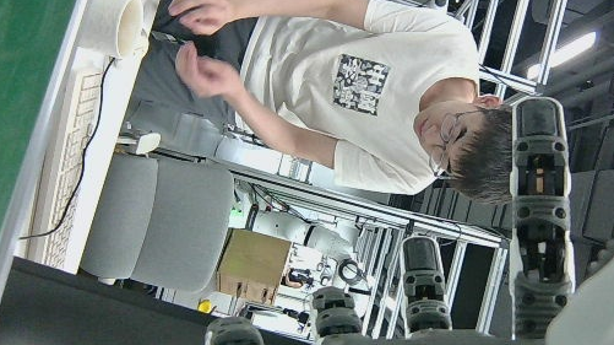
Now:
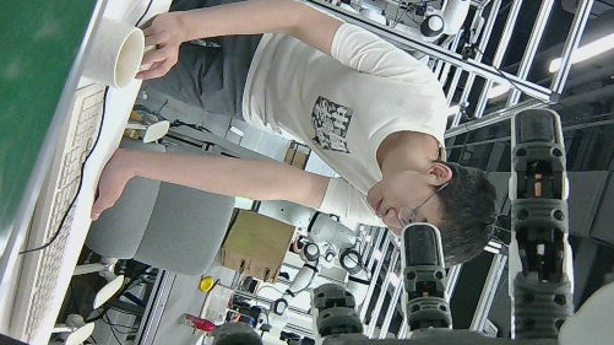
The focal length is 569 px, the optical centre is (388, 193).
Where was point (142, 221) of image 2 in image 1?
[138, 238]
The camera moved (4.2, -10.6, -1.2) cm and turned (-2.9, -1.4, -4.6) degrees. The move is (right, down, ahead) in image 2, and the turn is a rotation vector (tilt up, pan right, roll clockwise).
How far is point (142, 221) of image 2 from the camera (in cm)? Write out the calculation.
Match in image 1: (138, 238)
Lens distortion: small
Without the rotation = (138, 238) rotated by (2.9, 1.4, 4.6) degrees = (153, 189)
Parallax in y = 189 − 221 = -32 px
Pixels from centre = 189 − 193 = -4 px
Depth = (focal length × move down − pixels from centre × move ahead) ÷ parallax = (569 × (-10.6) − (-4) × (-1.2)) ÷ (-32) = (-6031.4 − 4.8) ÷ (-32) = -6036.2 ÷ (-32) = 188.6 cm
